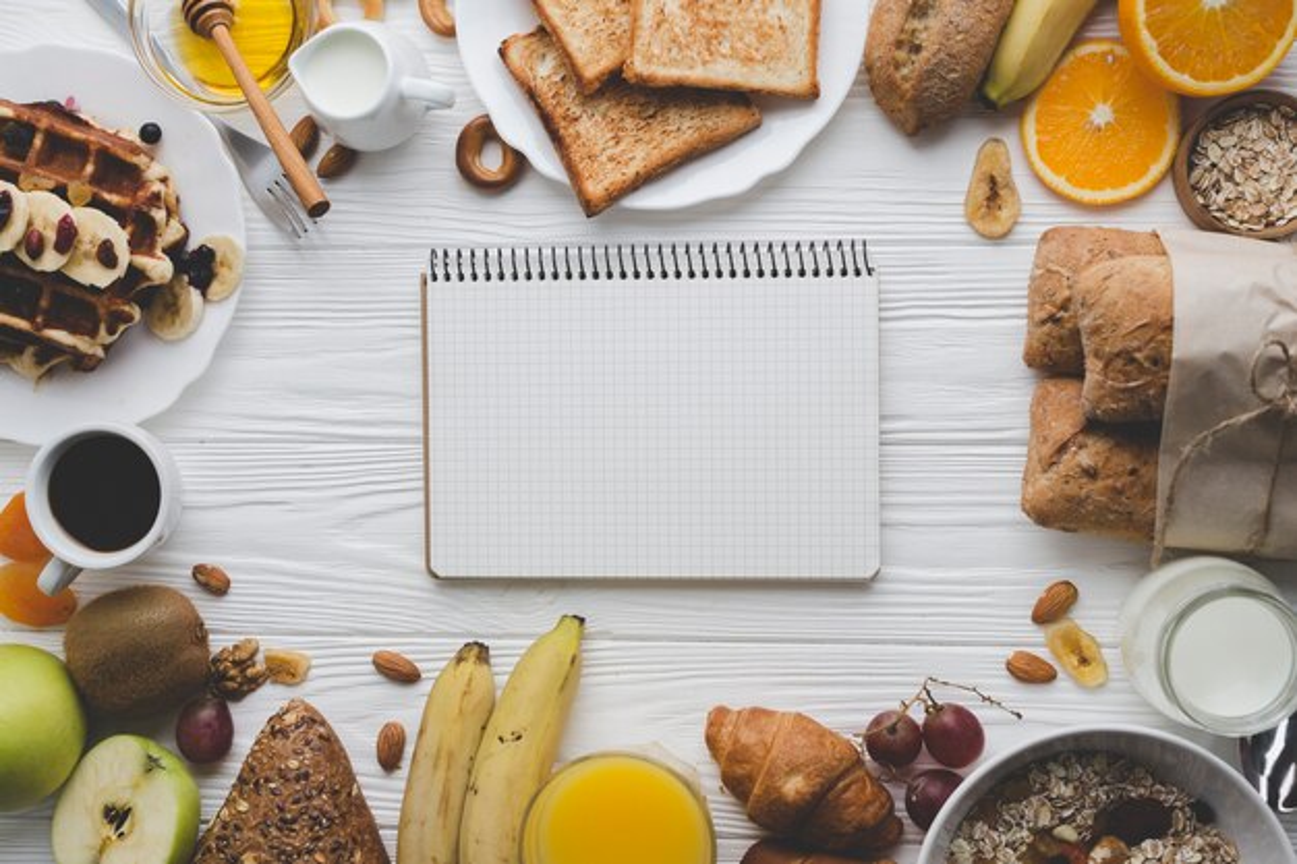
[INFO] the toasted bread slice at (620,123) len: 4.8 inches
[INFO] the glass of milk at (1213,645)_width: 2.9 inches
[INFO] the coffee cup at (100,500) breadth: 2.6 inches
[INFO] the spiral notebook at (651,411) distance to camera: 37.9 inches
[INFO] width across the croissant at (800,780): 2.0 inches
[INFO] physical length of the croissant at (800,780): 3.9 inches
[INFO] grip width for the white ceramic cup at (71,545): 2.6 inches
